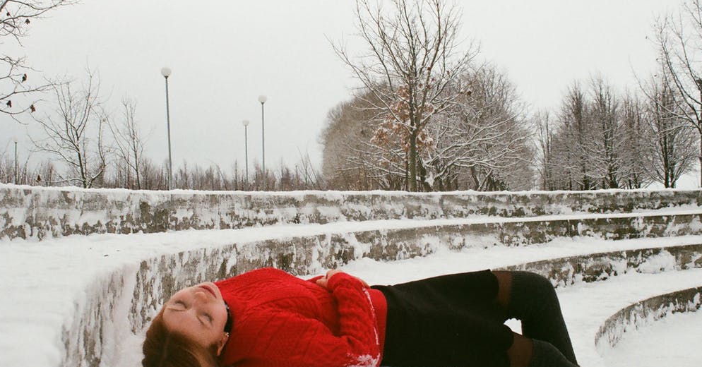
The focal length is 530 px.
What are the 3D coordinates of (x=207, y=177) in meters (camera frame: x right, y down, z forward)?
(-5.54, -0.23, 20.42)

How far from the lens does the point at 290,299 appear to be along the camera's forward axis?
2.01 meters

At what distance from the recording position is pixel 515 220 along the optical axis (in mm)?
6736

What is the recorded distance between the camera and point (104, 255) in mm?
2142

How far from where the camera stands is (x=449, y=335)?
2107mm

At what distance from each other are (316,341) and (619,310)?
3.53m

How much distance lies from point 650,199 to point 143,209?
312 inches

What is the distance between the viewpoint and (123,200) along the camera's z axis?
370 centimetres

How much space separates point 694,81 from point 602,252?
11352 millimetres

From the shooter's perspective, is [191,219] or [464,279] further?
[191,219]

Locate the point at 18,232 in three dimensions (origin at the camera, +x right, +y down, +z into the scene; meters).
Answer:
(-1.80, 0.26, 2.83)

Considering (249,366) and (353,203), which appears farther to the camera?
(353,203)

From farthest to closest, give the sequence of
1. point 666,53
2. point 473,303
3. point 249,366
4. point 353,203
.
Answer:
1. point 666,53
2. point 353,203
3. point 473,303
4. point 249,366

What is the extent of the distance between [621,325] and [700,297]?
1.86 meters

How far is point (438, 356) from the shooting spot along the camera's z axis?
2079 mm

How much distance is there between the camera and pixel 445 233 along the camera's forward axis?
6.00 metres

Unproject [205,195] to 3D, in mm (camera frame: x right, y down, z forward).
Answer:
(-1242, 105, 4514)

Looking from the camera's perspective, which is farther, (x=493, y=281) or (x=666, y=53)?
(x=666, y=53)

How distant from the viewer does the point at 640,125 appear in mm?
31133

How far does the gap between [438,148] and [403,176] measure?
6.50 ft

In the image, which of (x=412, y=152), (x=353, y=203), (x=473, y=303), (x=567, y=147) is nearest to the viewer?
(x=473, y=303)

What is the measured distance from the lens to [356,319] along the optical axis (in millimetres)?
1956

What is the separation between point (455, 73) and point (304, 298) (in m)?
13.7
